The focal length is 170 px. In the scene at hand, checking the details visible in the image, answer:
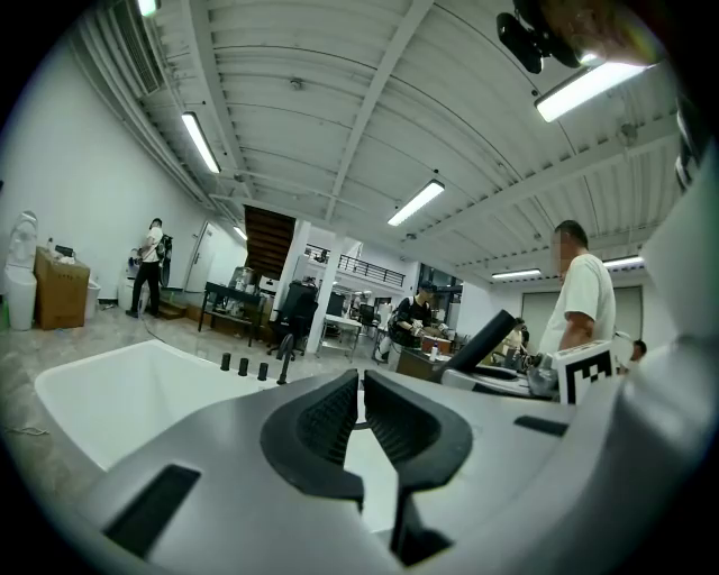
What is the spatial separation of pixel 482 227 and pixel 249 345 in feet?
15.29

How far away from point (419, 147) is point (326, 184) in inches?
66.31

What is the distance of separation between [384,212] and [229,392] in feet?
11.23

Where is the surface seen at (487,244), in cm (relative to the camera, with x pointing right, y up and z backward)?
(276.1, 94.7, -313.4)

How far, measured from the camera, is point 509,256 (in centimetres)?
322.2

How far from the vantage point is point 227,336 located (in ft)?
8.62

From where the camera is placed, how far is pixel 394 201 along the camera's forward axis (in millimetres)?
2750

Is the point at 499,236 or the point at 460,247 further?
the point at 460,247

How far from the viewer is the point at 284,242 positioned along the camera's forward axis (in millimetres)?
4305

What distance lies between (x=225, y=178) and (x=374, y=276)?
5453 millimetres

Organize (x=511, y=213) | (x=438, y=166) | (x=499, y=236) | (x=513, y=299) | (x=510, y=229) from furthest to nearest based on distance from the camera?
(x=513, y=299)
(x=499, y=236)
(x=510, y=229)
(x=511, y=213)
(x=438, y=166)

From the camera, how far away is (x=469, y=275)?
4878 millimetres

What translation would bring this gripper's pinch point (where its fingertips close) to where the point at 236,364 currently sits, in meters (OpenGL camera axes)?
(-1.610, -0.947, -1.711)

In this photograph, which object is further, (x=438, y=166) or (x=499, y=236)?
(x=499, y=236)

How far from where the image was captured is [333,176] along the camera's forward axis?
2.44 meters

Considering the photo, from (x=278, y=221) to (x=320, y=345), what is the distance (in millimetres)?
3143

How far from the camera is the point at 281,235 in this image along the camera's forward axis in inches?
162.14

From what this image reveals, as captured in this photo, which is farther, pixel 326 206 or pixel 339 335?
pixel 339 335

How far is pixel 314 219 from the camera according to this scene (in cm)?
352.2

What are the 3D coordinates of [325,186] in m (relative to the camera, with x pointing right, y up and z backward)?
(-0.613, 1.797, -2.738)

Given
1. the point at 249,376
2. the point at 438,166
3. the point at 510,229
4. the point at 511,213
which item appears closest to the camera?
the point at 249,376

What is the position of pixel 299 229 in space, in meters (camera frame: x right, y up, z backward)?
(-1.441, 1.393, -3.824)

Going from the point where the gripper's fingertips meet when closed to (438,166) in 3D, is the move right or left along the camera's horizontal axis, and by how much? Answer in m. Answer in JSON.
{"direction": "right", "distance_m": 0.986}

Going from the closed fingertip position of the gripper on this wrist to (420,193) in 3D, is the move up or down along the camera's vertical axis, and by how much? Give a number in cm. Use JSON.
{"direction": "up", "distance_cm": 125.5}

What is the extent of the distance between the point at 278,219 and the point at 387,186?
112.26 inches

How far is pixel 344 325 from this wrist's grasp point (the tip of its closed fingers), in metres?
3.40

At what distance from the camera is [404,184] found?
2.27 meters
